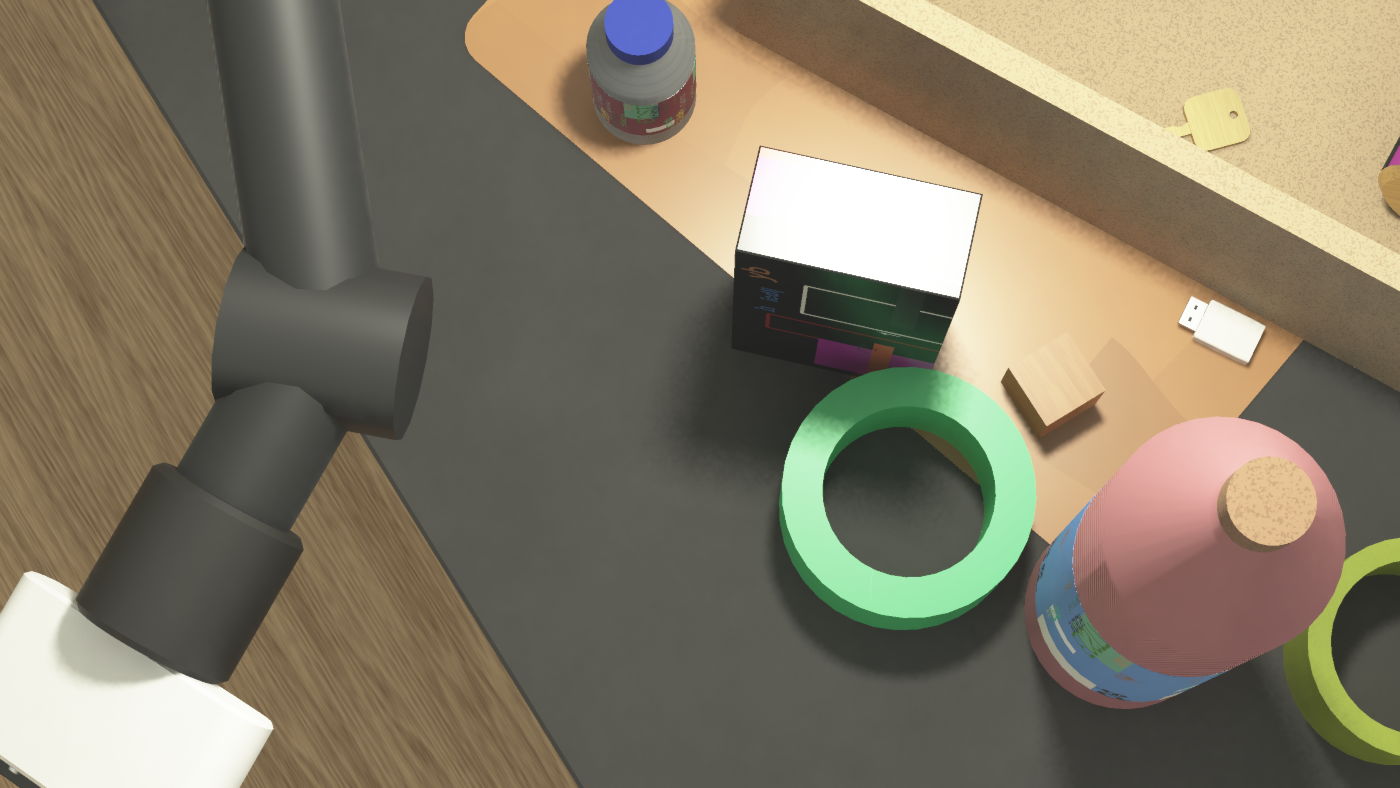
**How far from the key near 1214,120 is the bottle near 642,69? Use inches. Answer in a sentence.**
A string stretched from the bottle near 642,69 to the key near 1214,120 would measure 10.9 in.

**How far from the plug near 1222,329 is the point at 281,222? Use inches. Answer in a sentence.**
A string stretched from the point at 281,222 to the plug near 1222,329 would measure 17.9 in.

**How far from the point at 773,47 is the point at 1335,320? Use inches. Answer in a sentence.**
A string stretched from the point at 1335,320 to the point at 773,47 would measure 11.4 in.

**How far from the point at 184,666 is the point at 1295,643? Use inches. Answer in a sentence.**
A string stretched from the point at 1295,643 to the point at 184,666 would measure 19.2 in.

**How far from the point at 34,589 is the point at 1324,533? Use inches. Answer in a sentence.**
A string stretched from the point at 1324,533 to the point at 34,589 would measure 19.0 in.

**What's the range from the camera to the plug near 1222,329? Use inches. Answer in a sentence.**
Looking through the camera, the plug near 1222,329 is about 45.6 in away.

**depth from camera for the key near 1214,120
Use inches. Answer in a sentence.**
The distance from the camera to the key near 1214,120 is 46.4 in.

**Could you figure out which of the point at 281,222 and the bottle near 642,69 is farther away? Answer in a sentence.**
Given the point at 281,222 and the bottle near 642,69, the farther one from the lens is the bottle near 642,69.

